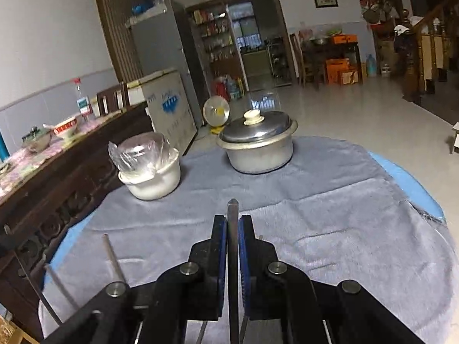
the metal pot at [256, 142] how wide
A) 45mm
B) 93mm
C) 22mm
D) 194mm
D) 194mm
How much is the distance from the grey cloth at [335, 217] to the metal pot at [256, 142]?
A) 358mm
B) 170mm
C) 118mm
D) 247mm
D) 247mm
